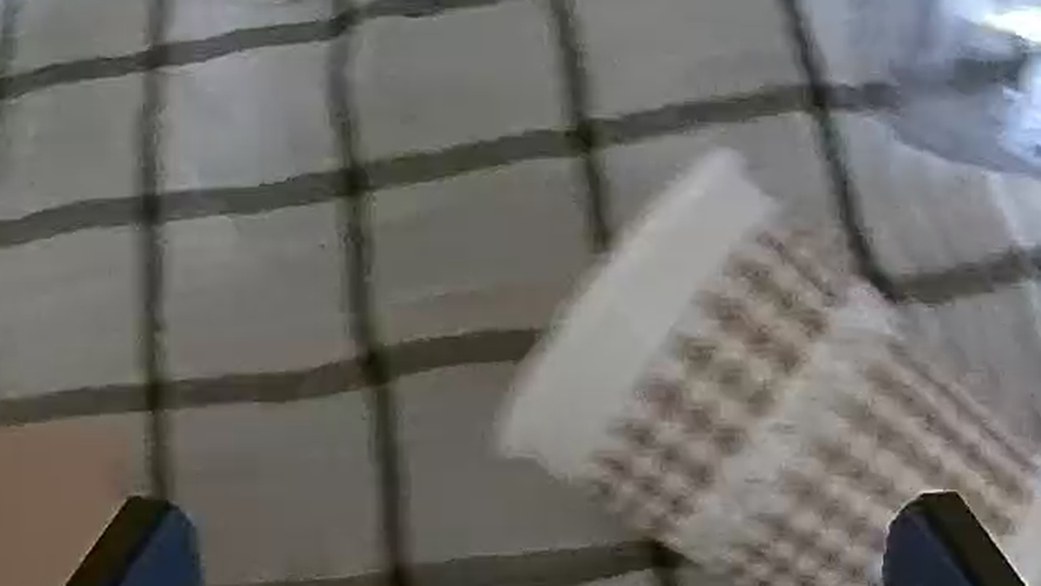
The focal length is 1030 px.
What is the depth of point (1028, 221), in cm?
22.6
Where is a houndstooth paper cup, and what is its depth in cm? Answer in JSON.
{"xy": [723, 384], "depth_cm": 16.4}
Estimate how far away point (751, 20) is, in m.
0.260
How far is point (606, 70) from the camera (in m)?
0.262
